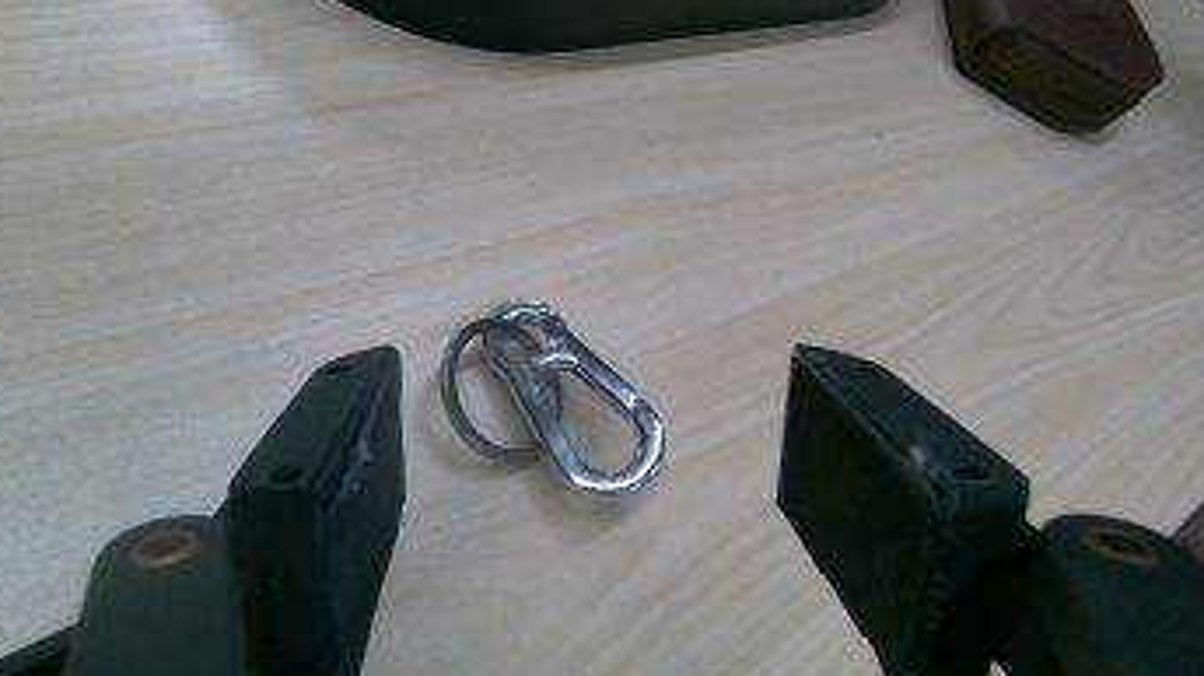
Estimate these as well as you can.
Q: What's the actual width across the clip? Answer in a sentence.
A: To grasp the clip, the gripper must open about 3.0 cm.
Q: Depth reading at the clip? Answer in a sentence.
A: Seen from the camera, the clip lies at a depth of 16.6 cm.
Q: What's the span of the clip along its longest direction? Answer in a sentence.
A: Measured end to end, the clip is approximately 4.7 cm.
